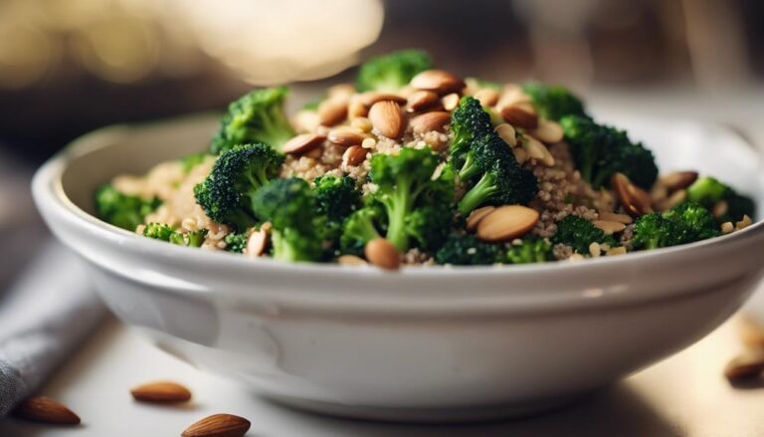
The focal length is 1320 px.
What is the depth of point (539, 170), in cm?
43.1
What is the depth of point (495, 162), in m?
0.41
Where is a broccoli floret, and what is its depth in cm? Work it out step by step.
Location: (607, 153)
Opposite edges: (560, 122), (656, 178)
Span in the image = sqrt((656 - 560)^2 + (178 - 122)^2) = 111 px
Physical span ≈ 3.9 cm
Depth = focal length * physical span / span in the image = 1320 * 3.9 / 111 = 46.4 cm
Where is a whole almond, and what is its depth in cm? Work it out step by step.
Location: (45, 411)
Opposite edges: (14, 408), (79, 417)
Span in the image = sqrt((79 - 14)^2 + (417 - 408)^2) = 66 px
Physical span ≈ 2.1 cm
Depth = focal length * physical span / span in the image = 1320 * 2.1 / 66 = 42.0 cm
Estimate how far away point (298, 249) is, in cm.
38.0
